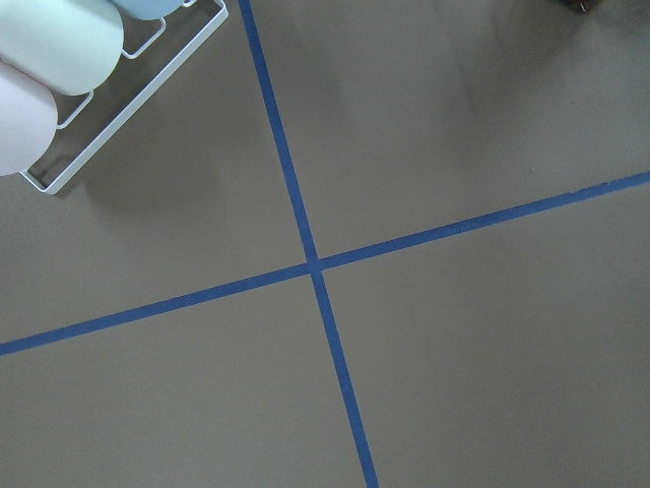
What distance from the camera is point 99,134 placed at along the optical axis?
412 millimetres

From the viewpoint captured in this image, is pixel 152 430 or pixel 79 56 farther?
pixel 152 430

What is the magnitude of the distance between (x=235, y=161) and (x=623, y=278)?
0.35 m

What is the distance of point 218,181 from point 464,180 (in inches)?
8.43

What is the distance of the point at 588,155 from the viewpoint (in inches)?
16.27

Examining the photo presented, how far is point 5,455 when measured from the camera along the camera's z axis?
0.40m

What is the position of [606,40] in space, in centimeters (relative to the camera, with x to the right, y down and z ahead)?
(25.2, -18.5, 42.0)

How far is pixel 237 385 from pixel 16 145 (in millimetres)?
243

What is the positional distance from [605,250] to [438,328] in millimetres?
161

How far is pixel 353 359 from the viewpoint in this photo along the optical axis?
40.2cm

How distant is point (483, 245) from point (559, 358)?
11.5 centimetres

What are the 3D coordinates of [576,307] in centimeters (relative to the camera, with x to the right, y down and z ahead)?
(21.5, 5.2, 40.5)

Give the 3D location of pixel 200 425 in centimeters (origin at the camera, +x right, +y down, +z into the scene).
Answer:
(-10.5, 15.1, 39.9)

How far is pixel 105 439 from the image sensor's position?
0.40 meters

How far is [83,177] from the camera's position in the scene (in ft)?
1.35

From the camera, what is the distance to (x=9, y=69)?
301 mm

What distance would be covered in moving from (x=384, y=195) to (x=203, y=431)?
253 mm

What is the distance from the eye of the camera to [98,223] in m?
0.41

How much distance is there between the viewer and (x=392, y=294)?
406 mm

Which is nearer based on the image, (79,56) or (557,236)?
(79,56)

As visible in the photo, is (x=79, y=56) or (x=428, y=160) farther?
(x=428, y=160)
